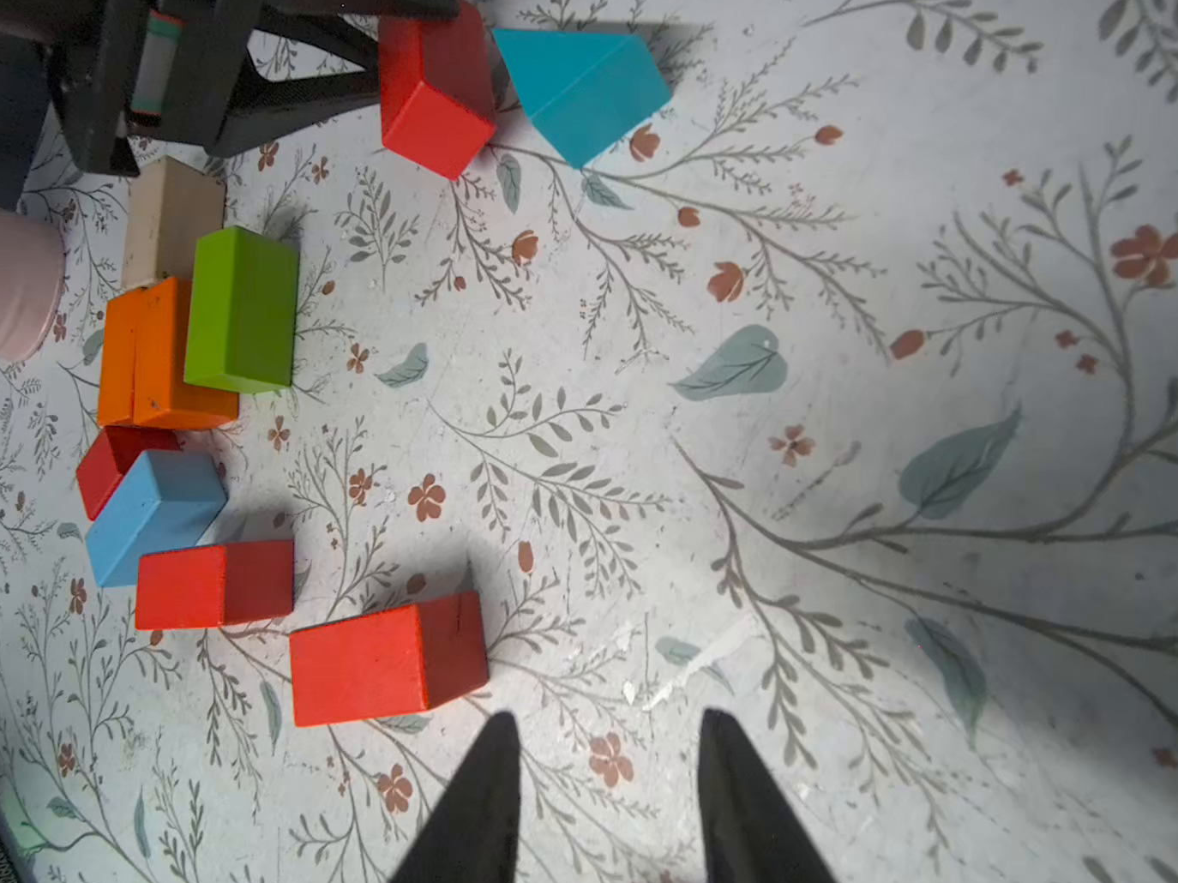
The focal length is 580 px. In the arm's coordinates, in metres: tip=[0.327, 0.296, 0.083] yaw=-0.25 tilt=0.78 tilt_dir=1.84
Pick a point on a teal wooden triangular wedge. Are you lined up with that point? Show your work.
Teal wooden triangular wedge: pixel (586, 80)
Going straight down, the gripper lands at: (733, 666)
Gap right in the image ≈ -0.031 m
Gap up in the image ≈ 0.157 m
Image right, in the arm's axes = (cos(yaw), sin(yaw)) = (cos(-0.25), sin(-0.25)) = (0.969, -0.247)
Image up, in the arm's axes = (-sin(yaw), cos(yaw)) = (0.247, 0.969)
Move = gap right * image right + gap up * image up = -0.031 * (0.969, -0.247) + 0.157 * (0.247, 0.969) = (0.009, 0.160) m
New position = tip + move = (0.327, 0.296) + (0.009, 0.160) = (0.336, 0.456) m
Distance to move = sqrt(0.009^2 + 0.160^2) = 0.160 m
Lined up (within 0.02 m)? 0.160 >= 0.02, so no
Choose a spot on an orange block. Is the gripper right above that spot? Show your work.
Orange block: pixel (123, 309)
Going straight down, the gripper lands at: (733, 666)
Gap right in the image ≈ -0.280 m
Gap up in the image ≈ 0.130 m
Image right, in the arm's axes = (cos(yaw), sin(yaw)) = (cos(-0.25), sin(-0.25)) = (0.969, -0.247)
Image up, in the arm's axes = (-sin(yaw), cos(yaw)) = (0.247, 0.969)
Move = gap right * image right + gap up * image up = -0.280 * (0.969, -0.247) + 0.130 * (0.247, 0.969) = (-0.239, 0.195) m
New position = tip + move = (0.327, 0.296) + (-0.239, 0.195) = (0.088, 0.491) m
Distance to move = sqrt((-0.239)^2 + 0.195^2) = 0.308 m
Lined up (within 0.02 m)? 0.308 >= 0.02, so no
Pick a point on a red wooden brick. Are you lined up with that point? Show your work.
Red wooden brick: pixel (393, 662)
Going straight down, the gripper lands at: (733, 666)
Gap right in the image ≈ -0.096 m
Gap up in the image ≈ -0.003 m
Image right, in the arm's axes = (cos(yaw), sin(yaw)) = (cos(-0.25), sin(-0.25)) = (0.969, -0.247)
Image up, in the arm's axes = (-sin(yaw), cos(yaw)) = (0.247, 0.969)
Move = gap right * image right + gap up * image up = -0.096 * (0.969, -0.247) + (-0.003) * (0.247, 0.969) = (-0.094, 0.021) m
New position = tip + move = (0.327, 0.296) + (-0.094, 0.021) = (0.233, 0.317) m
Distance to move = sqrt((-0.094)^2 + 0.021^2) = 0.096 m
Lined up (within 0.02 m)? 0.096 >= 0.02, so no
